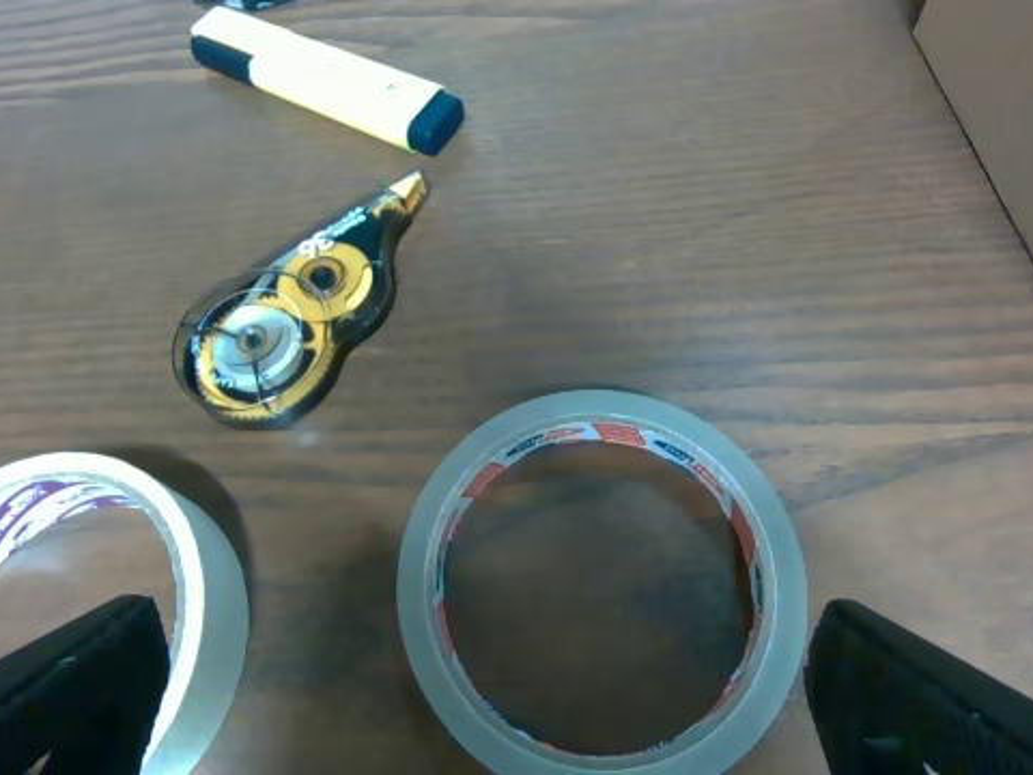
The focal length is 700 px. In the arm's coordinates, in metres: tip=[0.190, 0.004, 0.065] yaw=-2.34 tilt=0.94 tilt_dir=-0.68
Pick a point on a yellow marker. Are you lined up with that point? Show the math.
Yellow marker: pixel (369, 95)
Spot straight below the gripper: (515, 685)
Error right in the picture ~ -0.046 m
Error up in the picture ~ 0.189 m
Picture right, in the arm's axes = (cos(yaw), sin(yaw)) = (cos(-2.34), sin(-2.34)) = (-0.696, -0.718)
Picture up, in the arm's axes = (-sin(yaw), cos(yaw)) = (0.718, -0.696)
Move = error right * picture right + error up * picture up = -0.046 * (-0.696, -0.718) + 0.189 * (0.718, -0.696) = (0.168, -0.099) m
Target = tip + move = (0.190, 0.004) + (0.168, -0.099) = (0.358, -0.095) m
Distance to move = sqrt(0.168**2 + (-0.099)**2) = 0.195 m
Lined up (within 0.02 m)? 0.195 >= 0.02, so no
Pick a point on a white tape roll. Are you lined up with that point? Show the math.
White tape roll: pixel (588, 416)
Spot straight below the gripper: (515, 685)
Error right in the picture ~ 0.021 m
Error up in the picture ~ 0.063 m
Picture right, in the arm's axes = (cos(yaw), sin(yaw)) = (cos(-2.34), sin(-2.34)) = (-0.696, -0.718)
Picture up, in the arm's axes = (-sin(yaw), cos(yaw)) = (0.718, -0.696)
Move = error right * picture right + error up * picture up = 0.021 * (-0.696, -0.718) + 0.063 * (0.718, -0.696) = (0.031, -0.059) m
Target = tip + move = (0.190, 0.004) + (0.031, -0.059) = (0.221, -0.055) m
Distance to move = sqrt(0.031**2 + (-0.059)**2) = 0.067 m
Lined up (within 0.02 m)? 0.067 >= 0.02, so no
